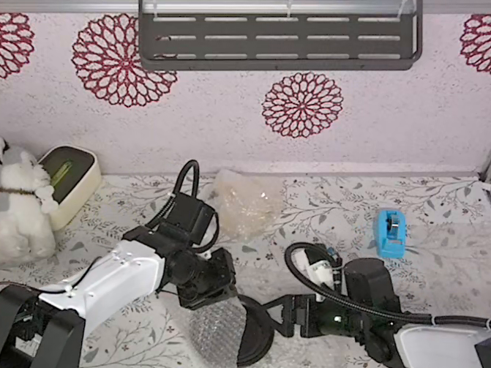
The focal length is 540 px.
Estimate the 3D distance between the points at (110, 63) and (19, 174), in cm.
27.8
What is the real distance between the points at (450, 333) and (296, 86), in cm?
64.8
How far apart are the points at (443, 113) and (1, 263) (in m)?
0.955
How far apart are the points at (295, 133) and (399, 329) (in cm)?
60.9
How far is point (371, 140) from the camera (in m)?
1.223
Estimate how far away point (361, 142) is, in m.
1.229
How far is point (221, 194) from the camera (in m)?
1.151
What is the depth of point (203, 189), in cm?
122.3
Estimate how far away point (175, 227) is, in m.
0.769
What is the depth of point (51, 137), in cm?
119.7
